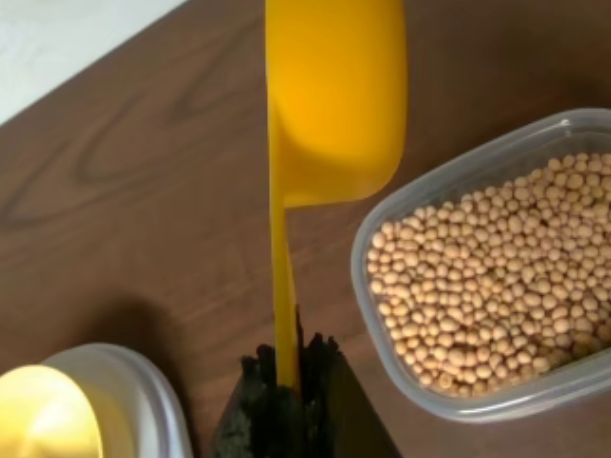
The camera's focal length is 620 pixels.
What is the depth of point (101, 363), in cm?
40.6
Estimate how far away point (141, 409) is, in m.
0.383
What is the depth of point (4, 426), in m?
0.389
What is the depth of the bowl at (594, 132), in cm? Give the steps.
Physical size ~ 12.3 cm
Opposite edges: (491, 141), (598, 392)
Apparent size = sqrt((598 - 491)**2 + (392 - 141)**2) = 273 px
Distance from the camera = focal length * physical size / apparent size = 620 * 12.3 / 273 = 27.9 cm
